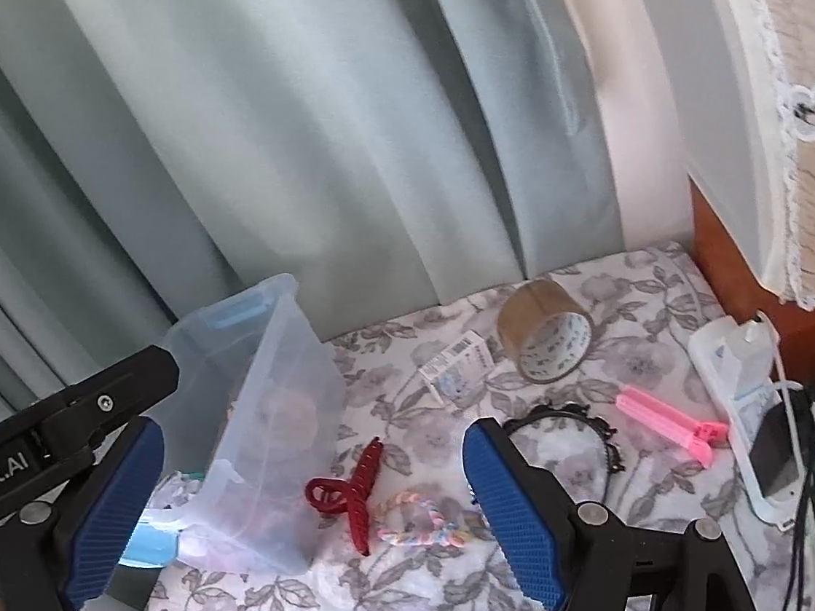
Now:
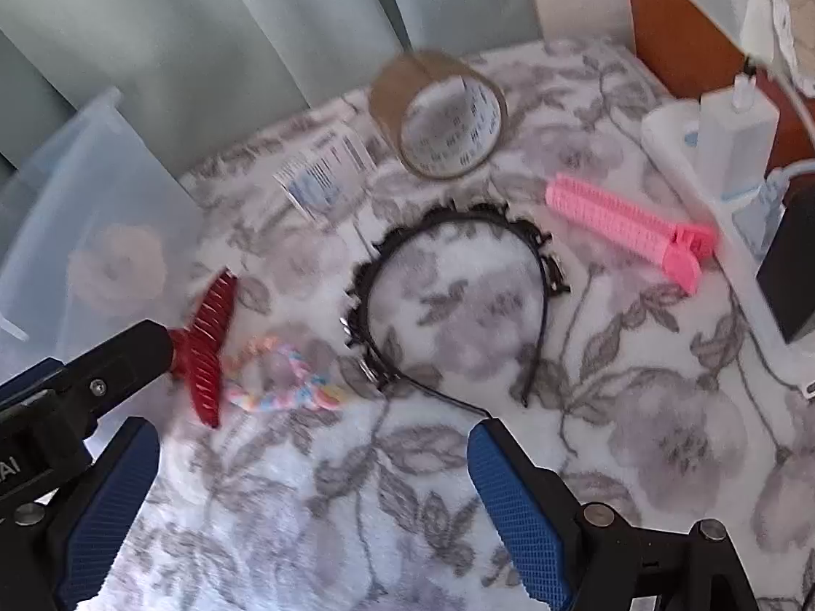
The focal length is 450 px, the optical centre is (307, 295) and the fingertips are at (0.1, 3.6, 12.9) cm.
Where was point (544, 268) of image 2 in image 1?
[609, 453]
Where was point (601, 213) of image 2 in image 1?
[651, 415]
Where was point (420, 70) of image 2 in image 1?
[537, 304]
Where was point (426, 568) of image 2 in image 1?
out of view
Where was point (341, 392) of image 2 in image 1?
[466, 535]
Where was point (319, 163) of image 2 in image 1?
[456, 364]
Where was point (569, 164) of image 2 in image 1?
[634, 371]
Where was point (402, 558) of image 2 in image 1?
out of view
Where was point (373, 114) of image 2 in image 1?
[499, 330]
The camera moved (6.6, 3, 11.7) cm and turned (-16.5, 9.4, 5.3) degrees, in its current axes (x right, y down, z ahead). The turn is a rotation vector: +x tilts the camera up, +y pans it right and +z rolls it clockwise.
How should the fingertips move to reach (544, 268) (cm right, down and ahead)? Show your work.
In image 1: (609, 453)
Lens distortion: too large to triangulate
Depth ≈ 22.7 cm
Right of the camera ≈ 13.3 cm
Down from the camera ≈ -1.5 cm
From the fingertips = (right, down, depth) - fingertips = (13.3, -1.5, 22.7) - (0.1, 3.6, 12.9) = (13.2, -5.1, 9.8) cm
Between the fingers? no
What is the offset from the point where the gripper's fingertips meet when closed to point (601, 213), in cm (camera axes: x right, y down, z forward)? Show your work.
In image 1: (651, 415)
Lens distortion: too large to triangulate
Depth ≈ 20.5 cm
Right of the camera ≈ 16.2 cm
Down from the camera ≈ -4.5 cm
From the fingertips = (right, down, depth) - fingertips = (16.2, -4.5, 20.5) - (0.1, 3.6, 12.9) = (16.1, -8.1, 7.6) cm
Between the fingers? no
